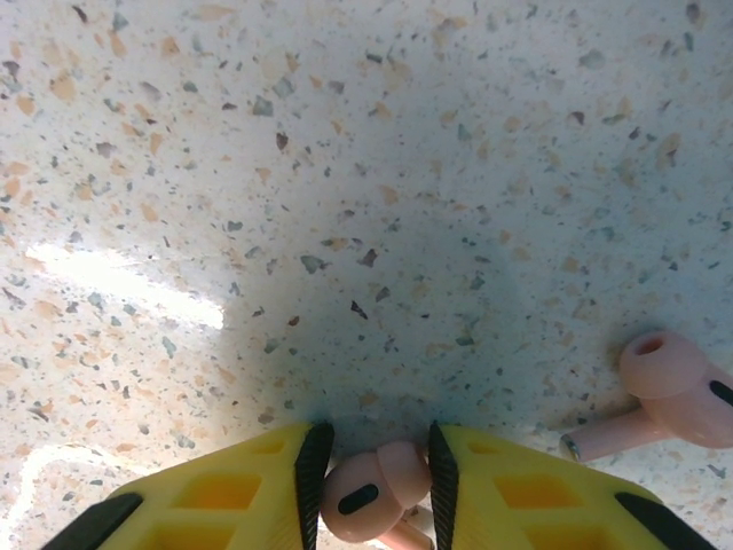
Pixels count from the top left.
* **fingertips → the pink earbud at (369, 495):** 0.010 metres
